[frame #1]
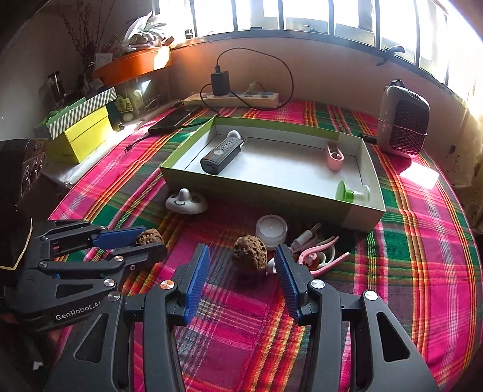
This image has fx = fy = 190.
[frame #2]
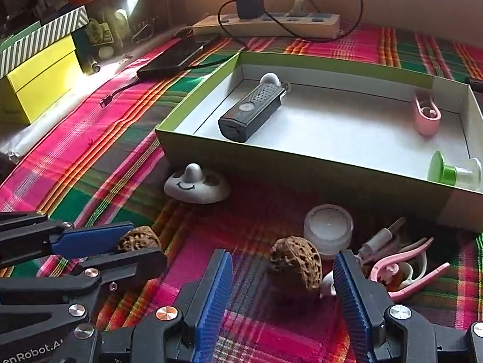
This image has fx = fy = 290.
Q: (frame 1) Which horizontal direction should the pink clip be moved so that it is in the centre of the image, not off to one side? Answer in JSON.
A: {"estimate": "left"}
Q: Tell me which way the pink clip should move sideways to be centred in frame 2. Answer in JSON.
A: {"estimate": "left"}
